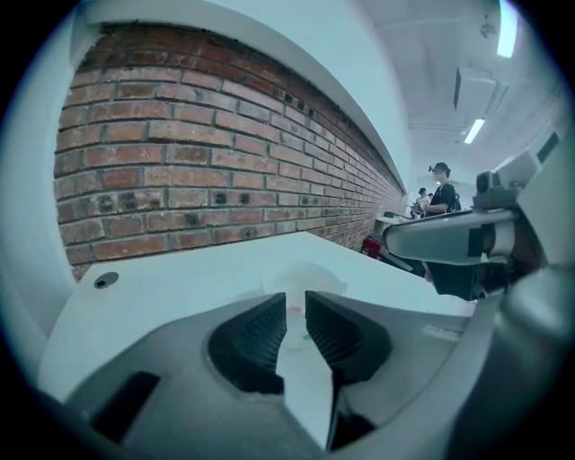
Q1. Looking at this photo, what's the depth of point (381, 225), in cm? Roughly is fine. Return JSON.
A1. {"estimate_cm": 157}

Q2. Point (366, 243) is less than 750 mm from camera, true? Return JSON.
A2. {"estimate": false}

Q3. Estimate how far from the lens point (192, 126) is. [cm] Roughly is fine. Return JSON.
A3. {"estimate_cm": 27}

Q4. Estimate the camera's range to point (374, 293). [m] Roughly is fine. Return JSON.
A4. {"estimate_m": 0.26}

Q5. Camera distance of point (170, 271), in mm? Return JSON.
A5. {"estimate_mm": 251}

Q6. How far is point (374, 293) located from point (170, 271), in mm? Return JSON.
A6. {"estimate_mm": 473}

